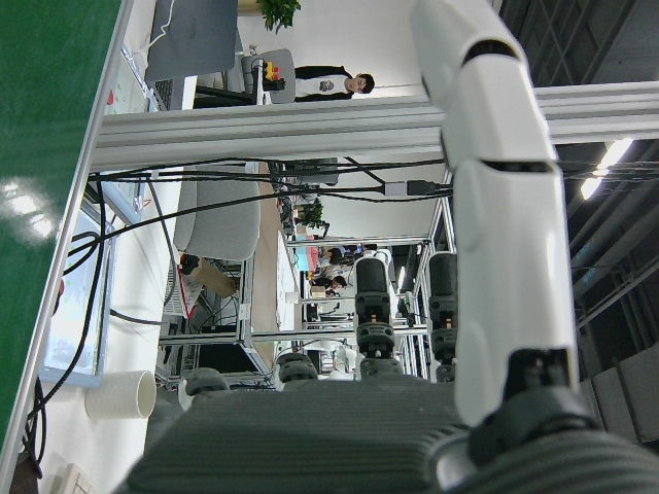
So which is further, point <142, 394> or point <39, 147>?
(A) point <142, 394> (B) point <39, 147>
A
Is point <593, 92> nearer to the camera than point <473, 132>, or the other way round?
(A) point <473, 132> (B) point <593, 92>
A
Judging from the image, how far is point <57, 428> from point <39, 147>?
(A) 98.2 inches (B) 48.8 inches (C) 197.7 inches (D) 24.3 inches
D
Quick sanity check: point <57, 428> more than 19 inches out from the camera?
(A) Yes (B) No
A
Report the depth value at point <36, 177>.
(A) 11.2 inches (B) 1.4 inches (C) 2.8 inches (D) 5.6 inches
A
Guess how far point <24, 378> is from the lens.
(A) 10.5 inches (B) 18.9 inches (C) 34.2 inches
A
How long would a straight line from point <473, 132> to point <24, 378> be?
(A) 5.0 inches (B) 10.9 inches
B
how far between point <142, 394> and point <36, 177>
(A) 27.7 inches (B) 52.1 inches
A
